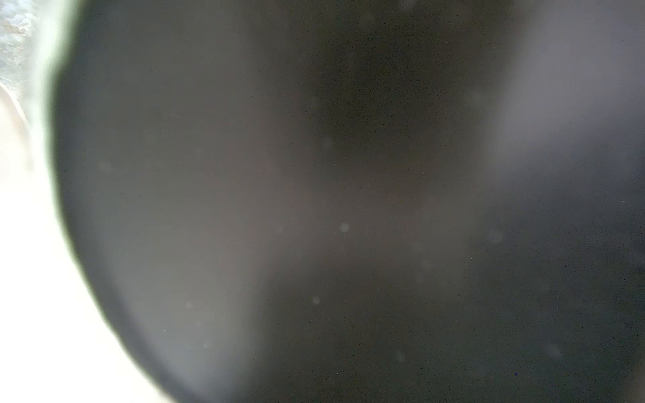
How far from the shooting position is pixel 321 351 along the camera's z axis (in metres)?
0.066

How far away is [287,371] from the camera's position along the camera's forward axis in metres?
0.067
